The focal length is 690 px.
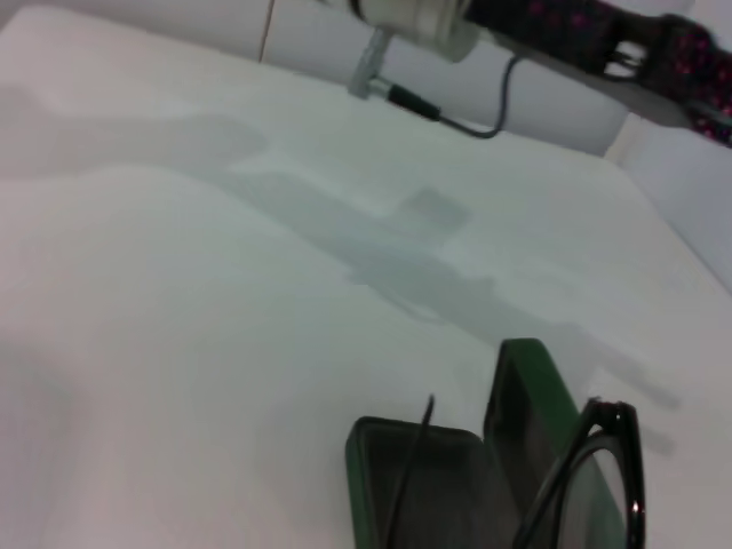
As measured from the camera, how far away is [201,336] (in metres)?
0.34

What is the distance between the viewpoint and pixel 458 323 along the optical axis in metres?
0.41

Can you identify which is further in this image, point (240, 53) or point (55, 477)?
point (240, 53)

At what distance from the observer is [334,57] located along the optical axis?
662 millimetres

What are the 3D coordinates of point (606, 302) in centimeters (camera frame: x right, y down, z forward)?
(16.4, 1.8, 49.0)

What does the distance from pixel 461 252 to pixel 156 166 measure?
0.21 m

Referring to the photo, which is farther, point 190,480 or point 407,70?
point 407,70

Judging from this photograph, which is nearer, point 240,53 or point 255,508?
point 255,508

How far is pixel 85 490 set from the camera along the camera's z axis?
0.26m

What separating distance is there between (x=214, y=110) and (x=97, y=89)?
0.08m

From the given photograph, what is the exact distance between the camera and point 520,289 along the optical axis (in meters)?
0.47

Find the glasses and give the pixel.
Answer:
[595,469]

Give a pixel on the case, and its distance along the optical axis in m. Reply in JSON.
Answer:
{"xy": [458, 482], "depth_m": 0.304}

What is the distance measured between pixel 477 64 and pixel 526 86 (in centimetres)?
5.8

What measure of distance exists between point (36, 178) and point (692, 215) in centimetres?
52.4

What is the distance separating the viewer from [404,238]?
1.529ft

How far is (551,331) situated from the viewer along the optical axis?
0.44m

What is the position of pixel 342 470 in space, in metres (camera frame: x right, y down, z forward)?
(-0.014, 0.086, 0.307)

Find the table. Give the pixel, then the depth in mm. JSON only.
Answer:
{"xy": [172, 287], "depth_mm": 356}

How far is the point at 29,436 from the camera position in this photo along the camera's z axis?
0.27 meters
